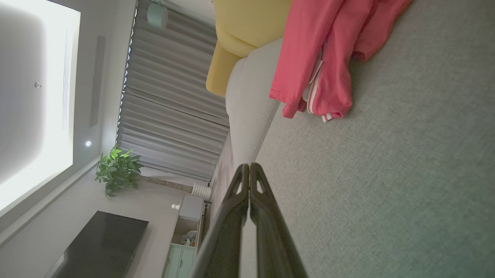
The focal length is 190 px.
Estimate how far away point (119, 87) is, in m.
3.25
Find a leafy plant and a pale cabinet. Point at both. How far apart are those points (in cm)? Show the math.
Leafy plant: at (115, 169), depth: about 290.3 cm
Pale cabinet: at (189, 216), depth: about 278.9 cm
Offset across the image: about 135.7 cm
Depth offset = 290.3 - 278.9 = 11.4 cm
Total distance = sqrt(offset across the image^2 + depth offset^2) = sqrt(135.7^2 + 11.4^2) = 136.2 cm
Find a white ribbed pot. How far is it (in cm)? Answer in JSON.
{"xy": [201, 190], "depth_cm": 346.9}
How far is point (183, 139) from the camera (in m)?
3.81
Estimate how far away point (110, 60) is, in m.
3.06
